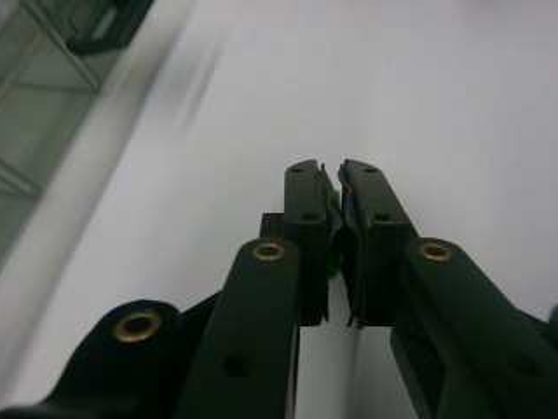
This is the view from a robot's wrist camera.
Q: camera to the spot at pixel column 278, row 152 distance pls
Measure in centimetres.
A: approx. 13.1 cm
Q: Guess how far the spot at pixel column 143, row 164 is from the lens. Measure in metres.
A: approx. 0.139 m
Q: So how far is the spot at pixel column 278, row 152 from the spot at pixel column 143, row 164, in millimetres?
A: approx. 49 mm
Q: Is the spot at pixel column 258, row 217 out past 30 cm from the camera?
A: no
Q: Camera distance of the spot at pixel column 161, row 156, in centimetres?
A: approx. 13.9 cm
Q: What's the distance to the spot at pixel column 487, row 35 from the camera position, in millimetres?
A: approx. 138 mm
